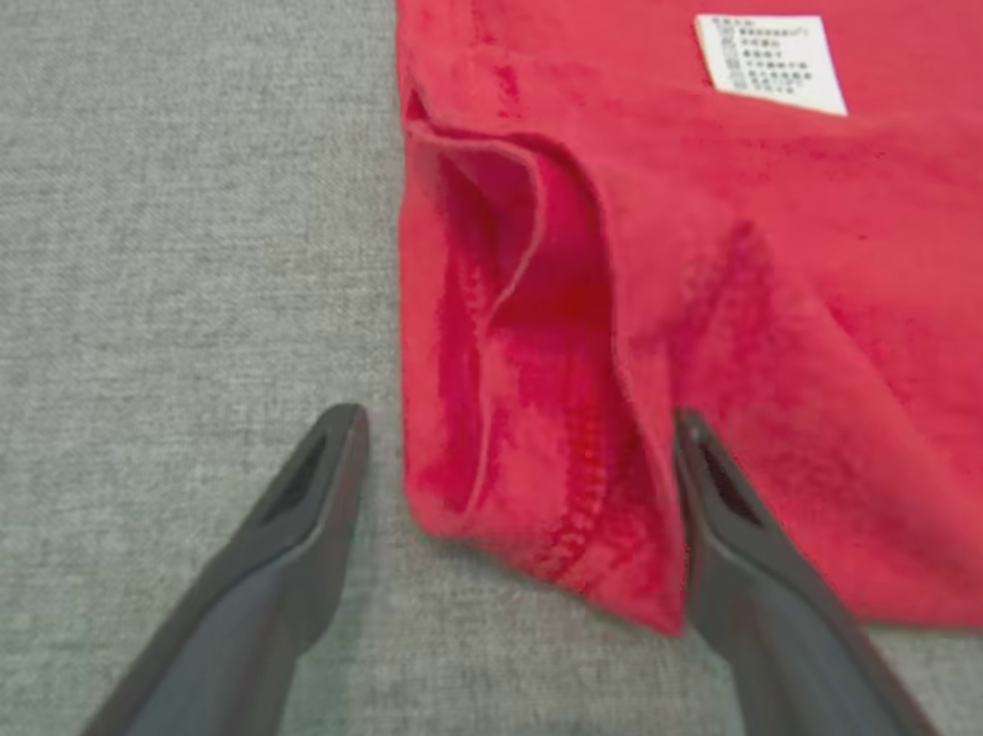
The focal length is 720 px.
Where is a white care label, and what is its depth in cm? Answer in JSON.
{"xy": [763, 49], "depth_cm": 14.1}
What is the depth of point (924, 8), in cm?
15.0
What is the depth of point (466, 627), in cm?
9.5
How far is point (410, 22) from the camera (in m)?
0.14
